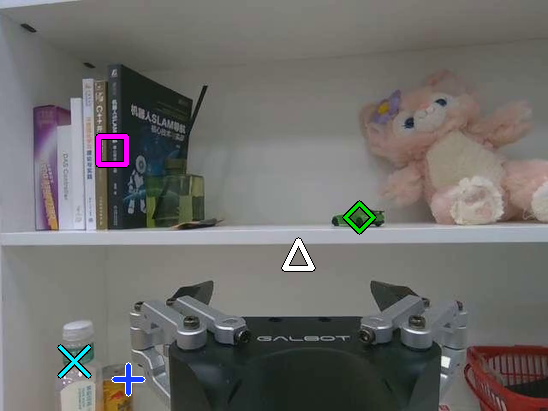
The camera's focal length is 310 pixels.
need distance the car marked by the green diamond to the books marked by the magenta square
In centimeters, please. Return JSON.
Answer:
{"value_cm": 40.9}
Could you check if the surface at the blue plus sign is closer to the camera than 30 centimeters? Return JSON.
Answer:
{"value": false}
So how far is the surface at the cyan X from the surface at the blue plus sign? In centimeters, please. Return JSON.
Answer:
{"value_cm": 17.7}
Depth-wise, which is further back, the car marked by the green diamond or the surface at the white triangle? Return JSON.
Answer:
{"value": "surface at the white triangle"}
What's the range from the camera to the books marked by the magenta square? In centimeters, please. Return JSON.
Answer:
{"value_cm": 51.1}
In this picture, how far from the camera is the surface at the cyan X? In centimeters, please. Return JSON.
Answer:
{"value_cm": 48.3}
